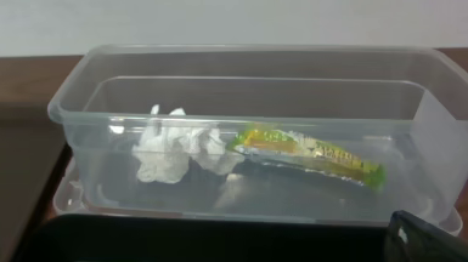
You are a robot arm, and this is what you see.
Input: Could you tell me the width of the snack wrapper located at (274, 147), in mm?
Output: 26
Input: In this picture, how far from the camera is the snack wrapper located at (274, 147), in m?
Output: 0.282
